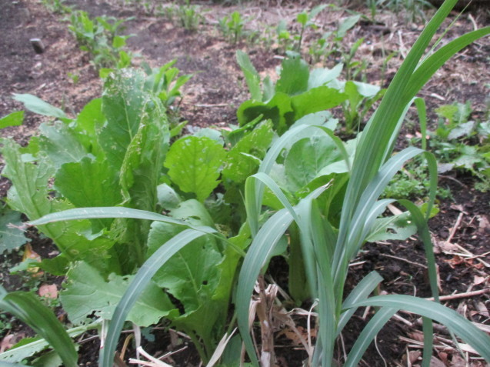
<question>How much distance separates the camera from the twig on soil located at [403, 260]? (Unit: cm)</question>
<answer>81 cm</answer>
